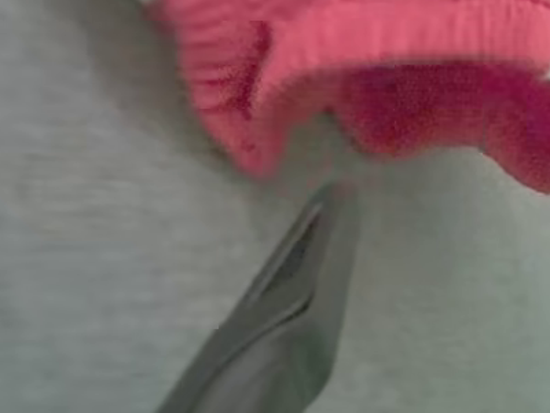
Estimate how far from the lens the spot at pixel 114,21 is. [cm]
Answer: 19.1cm
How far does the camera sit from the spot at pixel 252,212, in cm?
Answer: 18.9cm
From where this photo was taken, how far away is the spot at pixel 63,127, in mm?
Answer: 165mm
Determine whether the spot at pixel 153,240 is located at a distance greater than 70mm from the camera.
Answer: yes
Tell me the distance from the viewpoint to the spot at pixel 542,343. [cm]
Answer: 26.5cm
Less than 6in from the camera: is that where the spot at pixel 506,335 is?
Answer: no
